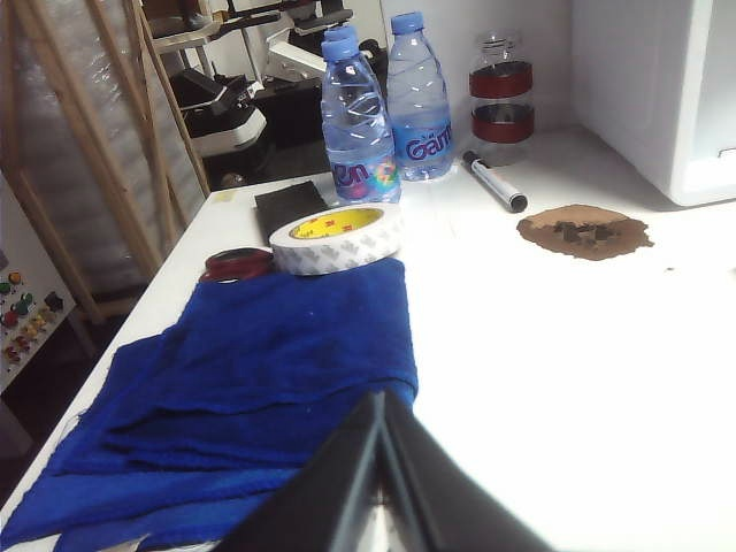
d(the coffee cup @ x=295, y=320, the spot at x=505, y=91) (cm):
not found
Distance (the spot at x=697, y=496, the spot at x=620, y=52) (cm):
40.5
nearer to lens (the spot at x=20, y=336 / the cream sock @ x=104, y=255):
not in frame
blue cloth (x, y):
x=247, y=390
